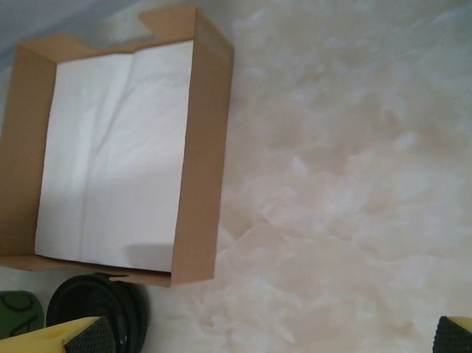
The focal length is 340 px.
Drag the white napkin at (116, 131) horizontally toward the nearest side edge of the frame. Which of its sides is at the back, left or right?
right
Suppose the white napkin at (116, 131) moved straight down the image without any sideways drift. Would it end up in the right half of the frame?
no
